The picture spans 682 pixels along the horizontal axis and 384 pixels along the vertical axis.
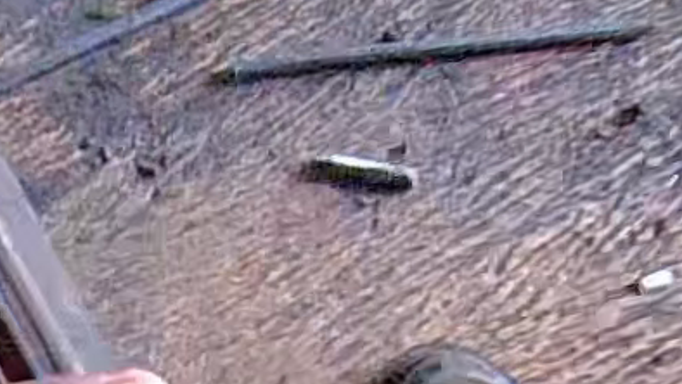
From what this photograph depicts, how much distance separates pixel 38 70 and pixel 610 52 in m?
0.380

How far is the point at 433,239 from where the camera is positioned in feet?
2.007

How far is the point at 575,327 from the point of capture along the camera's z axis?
0.599m

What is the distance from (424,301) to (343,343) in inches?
2.22

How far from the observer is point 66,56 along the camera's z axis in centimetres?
64.6

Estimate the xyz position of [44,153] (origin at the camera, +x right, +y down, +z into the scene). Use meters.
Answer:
(-0.192, -0.025, 0.626)

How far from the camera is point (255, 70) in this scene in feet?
2.113

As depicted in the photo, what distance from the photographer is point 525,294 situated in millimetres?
603

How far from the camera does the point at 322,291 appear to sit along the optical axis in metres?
0.604

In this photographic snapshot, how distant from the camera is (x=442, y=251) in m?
0.610

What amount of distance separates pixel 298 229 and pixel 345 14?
15.1 centimetres

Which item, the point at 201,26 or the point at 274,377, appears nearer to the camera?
the point at 274,377

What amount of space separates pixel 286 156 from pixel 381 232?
79mm

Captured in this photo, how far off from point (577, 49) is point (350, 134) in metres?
0.162

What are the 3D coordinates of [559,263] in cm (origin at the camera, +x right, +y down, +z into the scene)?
(13.7, 4.5, 60.9)

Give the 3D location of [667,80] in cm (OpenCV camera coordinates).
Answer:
(21.4, -7.3, 64.1)

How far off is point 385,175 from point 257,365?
0.144 metres

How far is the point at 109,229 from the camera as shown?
0.615m

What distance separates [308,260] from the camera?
24.00 inches
